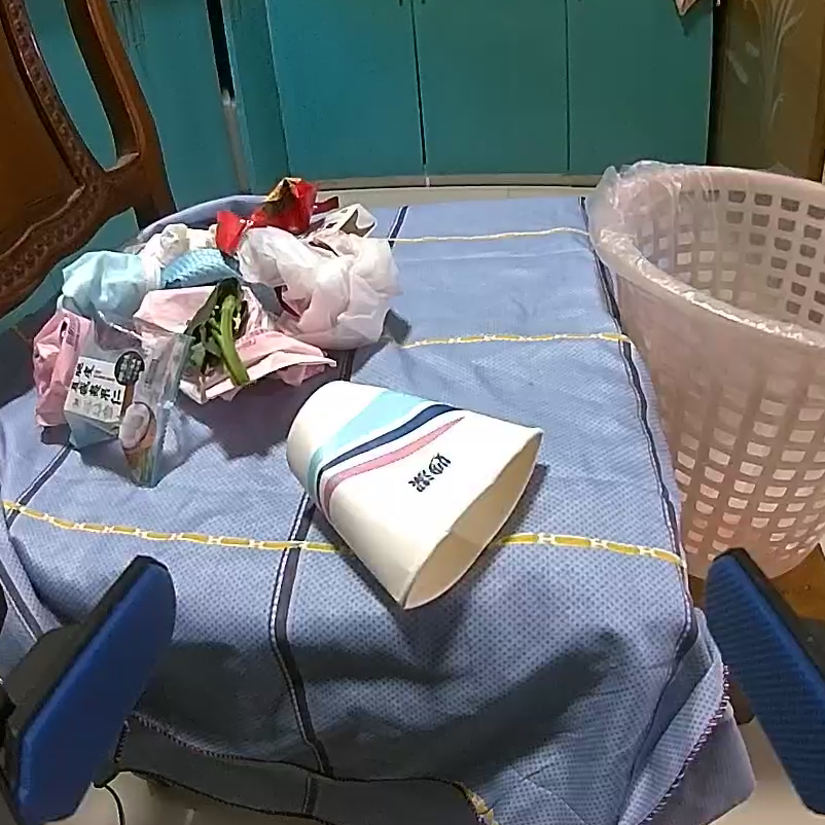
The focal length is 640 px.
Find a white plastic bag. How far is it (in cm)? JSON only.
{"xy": [335, 279], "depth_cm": 33.8}
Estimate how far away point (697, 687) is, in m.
0.216
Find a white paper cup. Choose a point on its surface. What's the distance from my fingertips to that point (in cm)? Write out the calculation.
Where the fingertips would meet: pixel (449, 553), depth ≈ 12.9 cm
White paper cup: pixel (415, 483), depth ≈ 23.0 cm
Forward = object depth − fingertip depth = 23.0 − 12.9 = 10.1 cm
Right of the fingertips ≈ -1.2 cm
Down from the fingertips ≈ 0.2 cm
Distance = √(forward² + right² + down²) = √(10.1² + (-1.2)² + 0.2²) = 10.2 cm
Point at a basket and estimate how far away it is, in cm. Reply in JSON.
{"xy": [752, 377], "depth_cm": 31.5}
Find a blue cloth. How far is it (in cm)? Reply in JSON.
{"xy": [546, 711], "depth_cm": 23.0}
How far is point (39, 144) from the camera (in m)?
0.387
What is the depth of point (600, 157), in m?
1.726
